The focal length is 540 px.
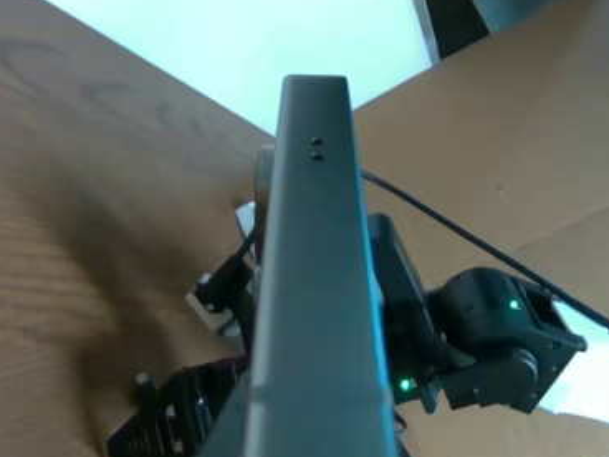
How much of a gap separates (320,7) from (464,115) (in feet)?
1.291

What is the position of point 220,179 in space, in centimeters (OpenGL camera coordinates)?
(-12.2, 7.2, -79.1)

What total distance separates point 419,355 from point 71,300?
26.0 cm

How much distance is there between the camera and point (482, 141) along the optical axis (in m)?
1.007

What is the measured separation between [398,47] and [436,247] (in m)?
0.378

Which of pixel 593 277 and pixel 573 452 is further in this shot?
pixel 593 277

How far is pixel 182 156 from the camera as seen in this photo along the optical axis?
27.72 inches

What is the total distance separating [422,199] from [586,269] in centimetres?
31.3

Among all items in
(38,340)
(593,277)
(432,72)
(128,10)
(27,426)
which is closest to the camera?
(27,426)

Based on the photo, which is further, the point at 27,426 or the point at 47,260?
the point at 47,260

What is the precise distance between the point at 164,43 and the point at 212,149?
0.546ft

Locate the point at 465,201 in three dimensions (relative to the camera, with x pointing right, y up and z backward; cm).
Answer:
(30.5, 5.2, -100.6)

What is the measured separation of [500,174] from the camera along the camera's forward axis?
0.991 m

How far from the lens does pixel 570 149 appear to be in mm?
954

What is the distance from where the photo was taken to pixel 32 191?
1.384 ft

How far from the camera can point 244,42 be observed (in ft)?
2.562

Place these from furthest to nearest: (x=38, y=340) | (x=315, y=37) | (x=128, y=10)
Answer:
(x=315, y=37)
(x=128, y=10)
(x=38, y=340)

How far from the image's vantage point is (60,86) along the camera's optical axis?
517 mm

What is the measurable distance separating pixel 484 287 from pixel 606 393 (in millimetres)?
97

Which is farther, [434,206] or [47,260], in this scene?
[434,206]

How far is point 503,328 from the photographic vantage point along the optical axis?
1.000ft

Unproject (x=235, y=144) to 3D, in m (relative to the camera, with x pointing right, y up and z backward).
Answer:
(-0.116, 0.142, -0.914)

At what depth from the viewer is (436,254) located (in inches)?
39.64
